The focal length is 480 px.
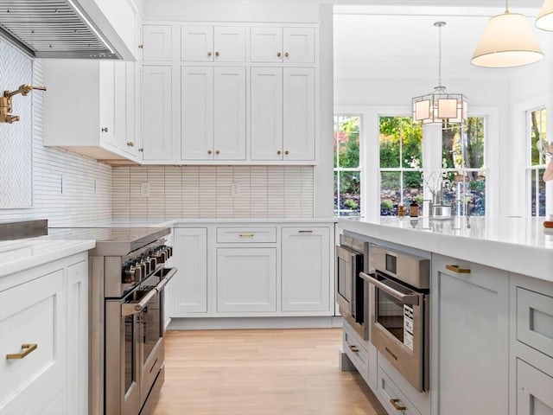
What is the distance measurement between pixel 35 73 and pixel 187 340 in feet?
6.95

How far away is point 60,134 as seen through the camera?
2807 mm

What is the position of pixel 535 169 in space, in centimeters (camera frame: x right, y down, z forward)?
(361, -54, 672)

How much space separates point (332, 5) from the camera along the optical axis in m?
4.30

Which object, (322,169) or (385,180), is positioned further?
(385,180)

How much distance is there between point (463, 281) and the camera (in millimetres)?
1396

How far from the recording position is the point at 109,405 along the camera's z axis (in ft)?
5.32

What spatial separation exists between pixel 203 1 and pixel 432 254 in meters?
3.46

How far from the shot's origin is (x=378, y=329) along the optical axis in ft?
6.86

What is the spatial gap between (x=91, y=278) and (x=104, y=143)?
154 centimetres

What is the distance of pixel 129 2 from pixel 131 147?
1.05 meters

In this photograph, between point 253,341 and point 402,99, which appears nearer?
point 253,341

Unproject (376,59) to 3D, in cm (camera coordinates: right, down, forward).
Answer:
(130, -193, 627)

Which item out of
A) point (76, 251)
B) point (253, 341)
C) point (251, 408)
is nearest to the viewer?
point (76, 251)

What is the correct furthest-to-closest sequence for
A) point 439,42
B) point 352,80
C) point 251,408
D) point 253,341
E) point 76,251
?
point 352,80
point 439,42
point 253,341
point 251,408
point 76,251

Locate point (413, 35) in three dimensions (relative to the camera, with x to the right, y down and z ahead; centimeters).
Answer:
(156, -196, 548)

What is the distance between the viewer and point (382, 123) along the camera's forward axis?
712cm

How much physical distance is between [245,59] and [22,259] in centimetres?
339

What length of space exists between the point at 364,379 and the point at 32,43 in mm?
2406

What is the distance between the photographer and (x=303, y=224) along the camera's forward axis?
3980mm

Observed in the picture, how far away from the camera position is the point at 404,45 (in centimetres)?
581

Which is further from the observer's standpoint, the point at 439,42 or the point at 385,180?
the point at 385,180

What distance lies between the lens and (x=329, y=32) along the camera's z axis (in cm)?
432
